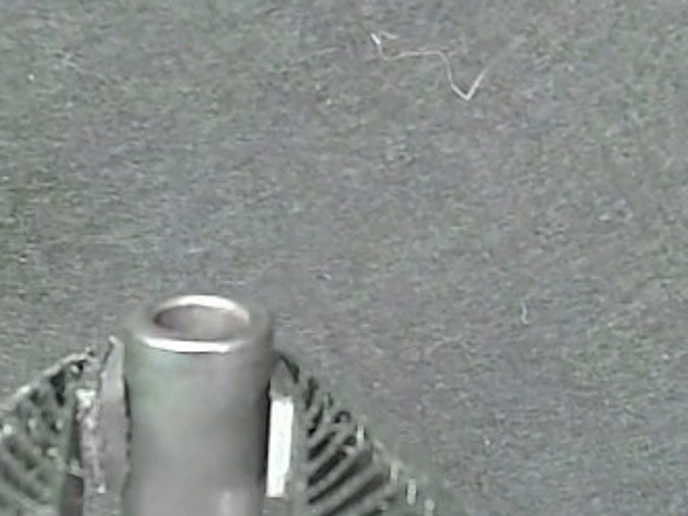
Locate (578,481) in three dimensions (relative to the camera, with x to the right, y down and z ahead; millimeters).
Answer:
(51, 49, 214)

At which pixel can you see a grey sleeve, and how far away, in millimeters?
(198, 462), 122 millimeters

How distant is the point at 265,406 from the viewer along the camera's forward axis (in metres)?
0.128

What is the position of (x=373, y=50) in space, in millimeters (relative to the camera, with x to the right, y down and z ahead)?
(5, -38, 175)

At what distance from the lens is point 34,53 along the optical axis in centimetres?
16.4

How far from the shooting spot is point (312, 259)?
0.611 ft

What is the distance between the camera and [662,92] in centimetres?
18.6

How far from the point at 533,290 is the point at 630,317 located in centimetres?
2.2

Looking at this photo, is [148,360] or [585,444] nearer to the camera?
[148,360]

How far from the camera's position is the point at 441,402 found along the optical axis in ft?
0.662

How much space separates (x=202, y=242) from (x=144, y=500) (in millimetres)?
67

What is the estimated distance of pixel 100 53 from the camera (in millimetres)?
166

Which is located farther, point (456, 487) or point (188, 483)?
point (456, 487)

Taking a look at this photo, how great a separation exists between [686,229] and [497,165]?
0.138 ft

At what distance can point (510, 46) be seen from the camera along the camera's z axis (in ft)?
0.586

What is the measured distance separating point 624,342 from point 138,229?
0.339 ft

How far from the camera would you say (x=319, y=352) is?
0.193 m

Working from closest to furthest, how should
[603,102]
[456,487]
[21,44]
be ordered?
[21,44], [603,102], [456,487]
